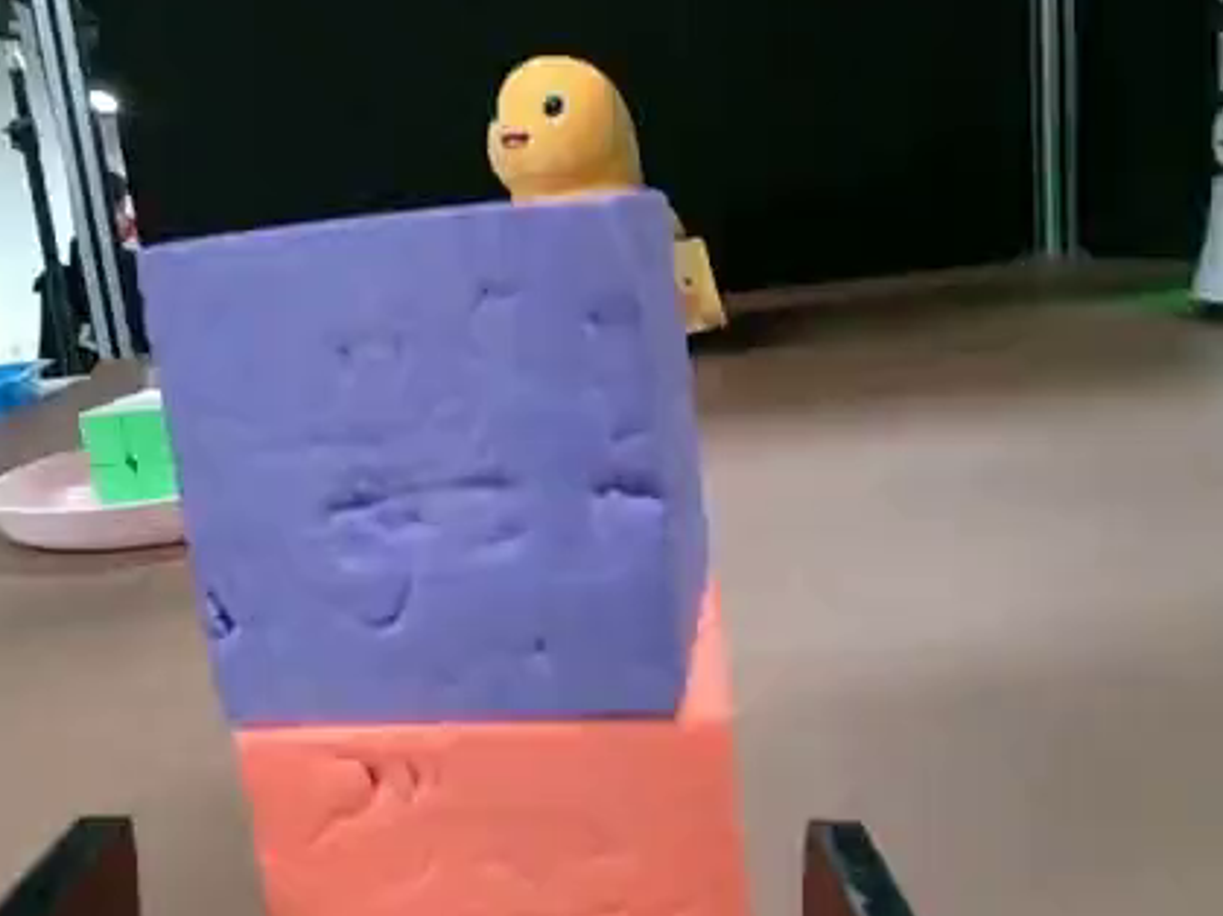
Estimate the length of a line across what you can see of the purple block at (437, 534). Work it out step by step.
Real size ≈ 6.0 cm
Endpoints: (406, 211), (455, 719)
Size in the image = sqrt((455 - 406)^2 + (719 - 211)^2) = 510 px
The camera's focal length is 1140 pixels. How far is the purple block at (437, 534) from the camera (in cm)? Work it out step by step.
Distance from the camera = focal length * real size / size in the image = 1140 * 6.0 / 510 = 13.4 cm
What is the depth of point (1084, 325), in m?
0.81
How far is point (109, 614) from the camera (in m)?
0.40
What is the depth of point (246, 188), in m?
1.34
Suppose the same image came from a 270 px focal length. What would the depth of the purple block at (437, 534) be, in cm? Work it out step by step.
Distance from the camera = focal length * real size / size in the image = 270 * 6.0 / 510 = 3.2 cm
